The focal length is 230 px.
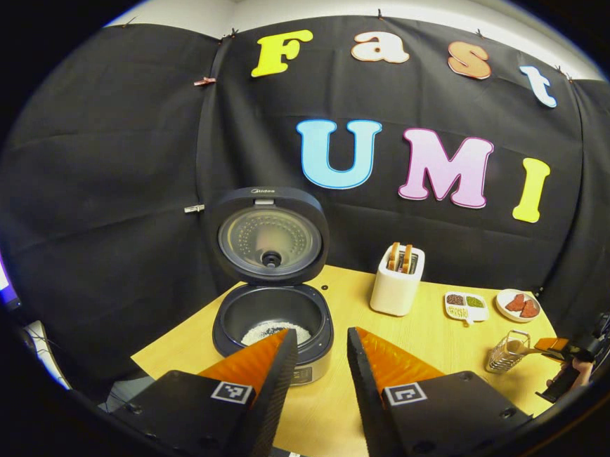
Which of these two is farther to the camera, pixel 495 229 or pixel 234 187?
pixel 234 187

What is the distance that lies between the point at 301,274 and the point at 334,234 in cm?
49.9

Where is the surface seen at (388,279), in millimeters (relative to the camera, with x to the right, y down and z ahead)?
(220, 157, 568)

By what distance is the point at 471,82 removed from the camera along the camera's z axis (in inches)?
19.77

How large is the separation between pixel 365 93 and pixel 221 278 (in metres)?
1.18

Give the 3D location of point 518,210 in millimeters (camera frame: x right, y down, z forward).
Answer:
(835, -85, 597)

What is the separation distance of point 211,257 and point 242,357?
1.12m

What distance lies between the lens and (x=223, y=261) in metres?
0.45

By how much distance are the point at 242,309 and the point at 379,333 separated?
1.178ft

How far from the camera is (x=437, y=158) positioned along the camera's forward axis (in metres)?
0.69

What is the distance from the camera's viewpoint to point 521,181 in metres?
0.55

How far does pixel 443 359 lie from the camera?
1.263ft

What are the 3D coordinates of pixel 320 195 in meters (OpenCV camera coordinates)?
(0.063, -0.153, 0.924)

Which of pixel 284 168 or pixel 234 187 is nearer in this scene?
pixel 284 168

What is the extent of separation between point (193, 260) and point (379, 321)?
2.931 feet

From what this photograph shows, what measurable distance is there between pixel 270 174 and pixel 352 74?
1.990 feet

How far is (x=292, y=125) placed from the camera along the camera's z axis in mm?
871

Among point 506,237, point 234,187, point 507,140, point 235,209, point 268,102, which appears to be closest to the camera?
point 235,209

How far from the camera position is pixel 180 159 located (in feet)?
2.94

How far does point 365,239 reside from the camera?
0.91 meters

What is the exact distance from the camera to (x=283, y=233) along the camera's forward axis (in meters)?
0.43

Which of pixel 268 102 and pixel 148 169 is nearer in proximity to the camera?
pixel 148 169

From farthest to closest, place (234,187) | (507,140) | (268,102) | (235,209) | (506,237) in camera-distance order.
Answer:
(234,187), (268,102), (506,237), (507,140), (235,209)
